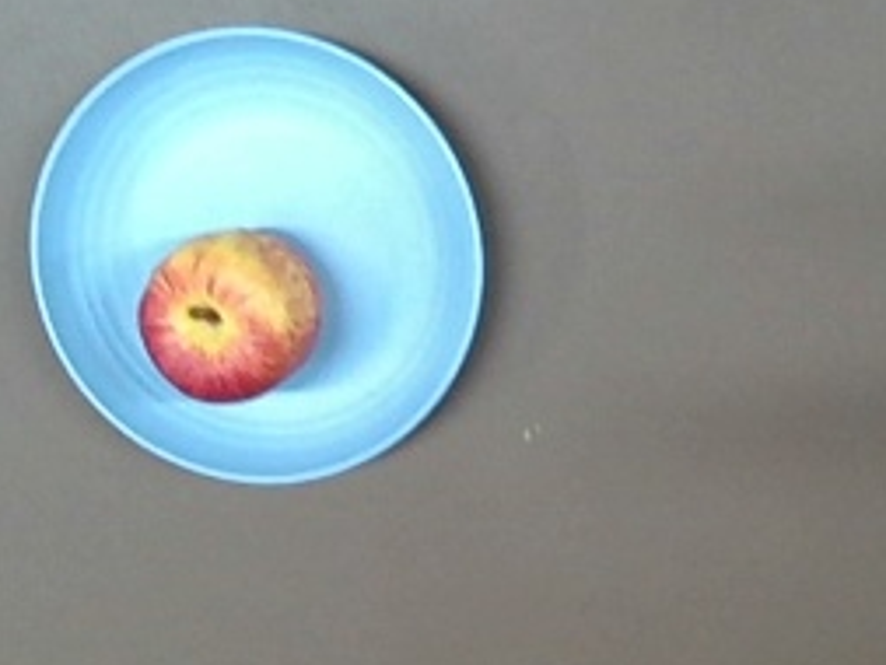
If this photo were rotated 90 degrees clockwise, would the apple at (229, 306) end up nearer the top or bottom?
top
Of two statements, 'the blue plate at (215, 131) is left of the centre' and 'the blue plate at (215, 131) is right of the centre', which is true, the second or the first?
the first
